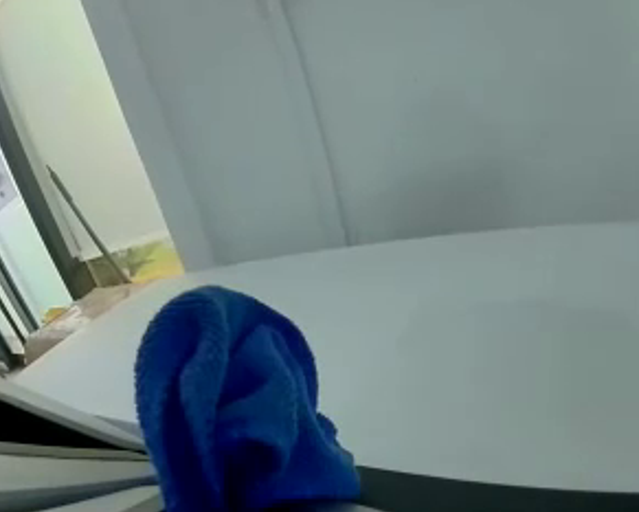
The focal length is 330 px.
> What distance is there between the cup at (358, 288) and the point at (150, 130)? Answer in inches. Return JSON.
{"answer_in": null}
